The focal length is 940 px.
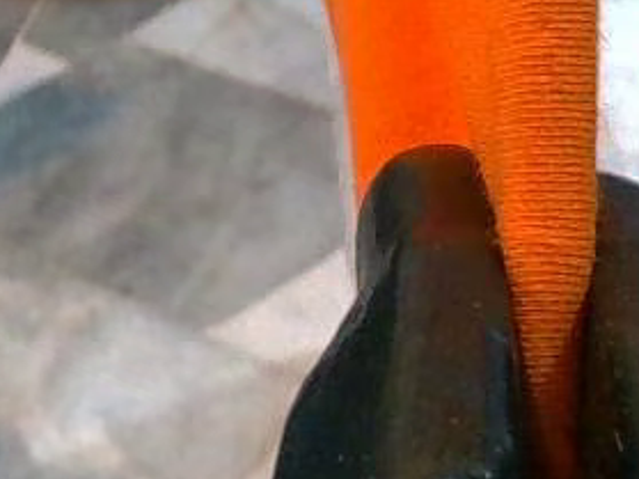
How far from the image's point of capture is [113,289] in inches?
40.67

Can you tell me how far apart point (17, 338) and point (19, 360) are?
27 millimetres

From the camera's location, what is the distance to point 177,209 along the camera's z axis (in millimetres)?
1065

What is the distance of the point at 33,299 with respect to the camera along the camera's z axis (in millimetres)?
1053

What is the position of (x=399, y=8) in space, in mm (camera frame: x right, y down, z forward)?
(10, -30, 116)

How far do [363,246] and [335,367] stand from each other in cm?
1.6

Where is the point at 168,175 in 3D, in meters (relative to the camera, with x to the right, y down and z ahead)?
(-0.169, -0.075, 1.091)

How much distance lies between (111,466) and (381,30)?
0.880 meters

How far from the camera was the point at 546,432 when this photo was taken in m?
0.067

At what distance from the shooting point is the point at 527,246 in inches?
2.59

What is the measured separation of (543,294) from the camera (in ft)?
0.216

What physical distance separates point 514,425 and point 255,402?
2.924ft

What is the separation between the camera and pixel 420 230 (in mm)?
69

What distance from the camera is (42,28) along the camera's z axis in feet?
4.129

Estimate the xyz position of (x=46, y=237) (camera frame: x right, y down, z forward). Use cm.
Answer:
(-29.8, -0.6, 108.8)

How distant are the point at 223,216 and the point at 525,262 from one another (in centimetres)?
98.7

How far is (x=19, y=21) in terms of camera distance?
1.272 metres
